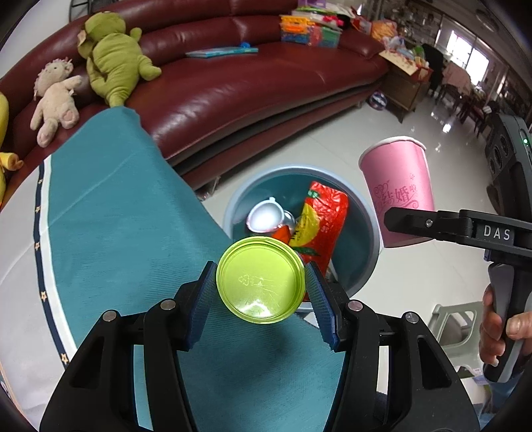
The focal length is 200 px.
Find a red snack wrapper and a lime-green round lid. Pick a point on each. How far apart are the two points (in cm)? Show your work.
Red snack wrapper: pixel (324, 216), depth ≈ 30.8 cm
Lime-green round lid: pixel (260, 279), depth ≈ 11.9 cm
Offset in the image plane ≈ 10.8 cm
Depth offset = 30.8 − 11.9 = 18.9 cm
Distance = √(offset in the image plane² + depth offset²) = √(10.8² + 18.9²) = 21.8 cm
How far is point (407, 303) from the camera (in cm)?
61.7
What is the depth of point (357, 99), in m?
1.05
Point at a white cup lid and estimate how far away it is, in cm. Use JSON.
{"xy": [265, 218], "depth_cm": 37.3}
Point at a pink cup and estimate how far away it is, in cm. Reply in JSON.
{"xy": [399, 189], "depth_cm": 13.2}
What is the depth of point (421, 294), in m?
0.64
